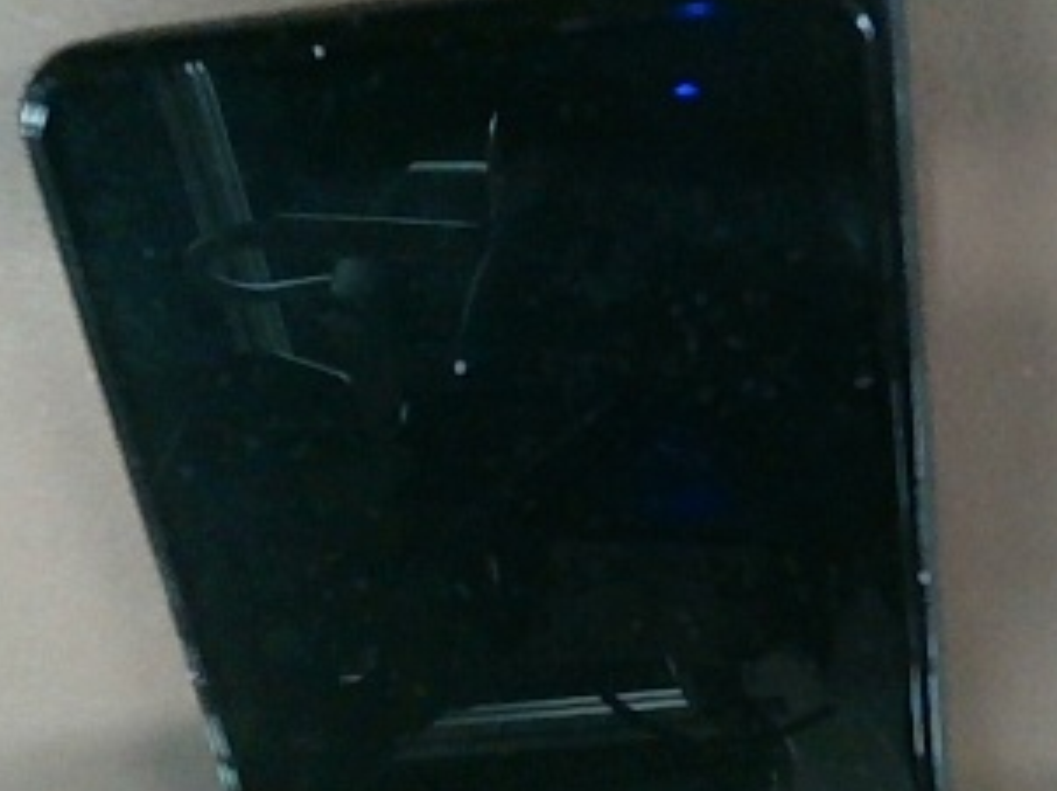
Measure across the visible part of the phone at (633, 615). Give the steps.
Actual size ~ 6.5 cm
Opposite edges: (187, 643), (928, 598)
Size in pixels = sqrt((928 - 187)**2 + (643 - 598)**2) = 742 px
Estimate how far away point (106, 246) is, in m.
0.106
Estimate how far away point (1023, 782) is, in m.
0.149
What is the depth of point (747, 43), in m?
0.099
